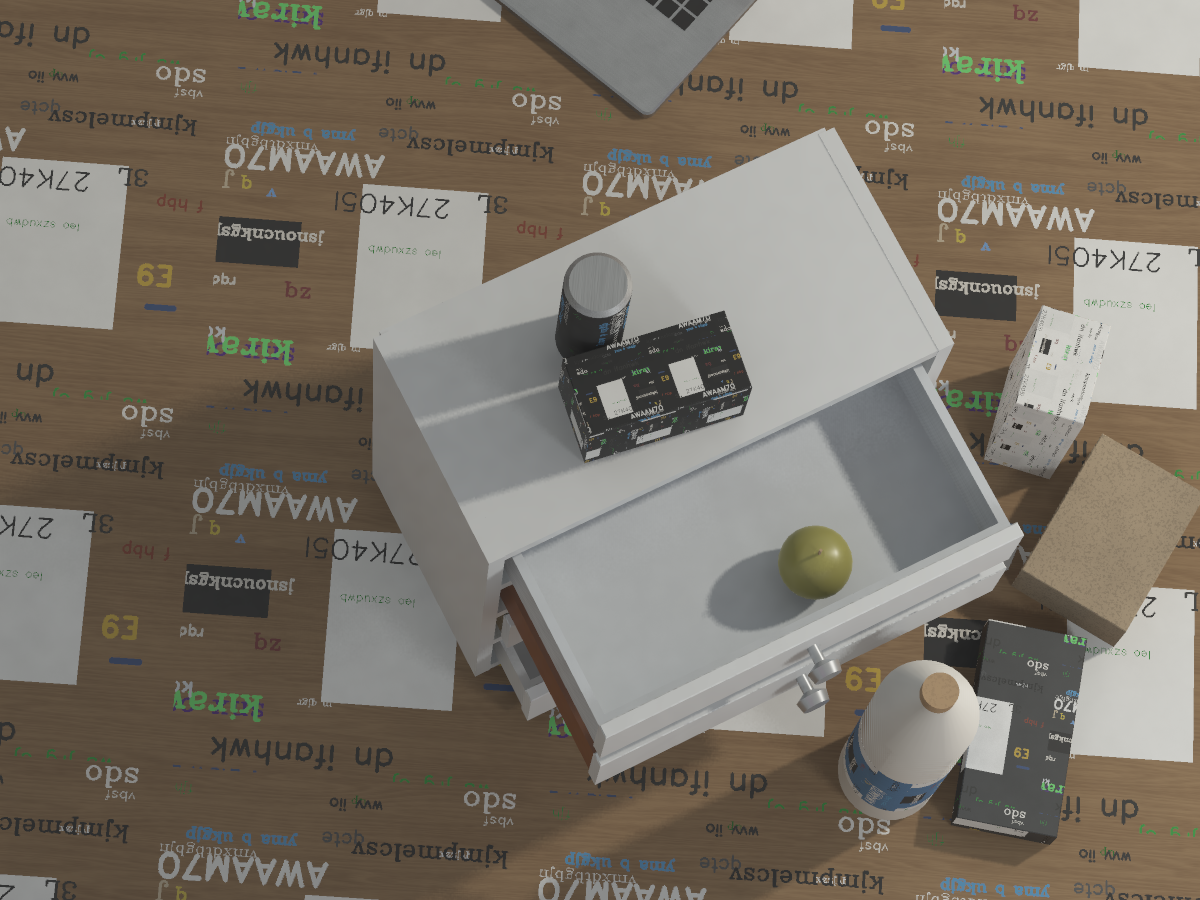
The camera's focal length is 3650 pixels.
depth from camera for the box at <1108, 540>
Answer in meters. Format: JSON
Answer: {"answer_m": 3.22}
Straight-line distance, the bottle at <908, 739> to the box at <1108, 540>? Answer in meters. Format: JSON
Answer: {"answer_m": 0.37}
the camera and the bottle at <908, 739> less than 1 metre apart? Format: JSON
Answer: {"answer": false}
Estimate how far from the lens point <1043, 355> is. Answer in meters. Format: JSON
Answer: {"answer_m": 3.15}
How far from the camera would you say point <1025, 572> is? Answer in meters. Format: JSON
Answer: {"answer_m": 3.21}
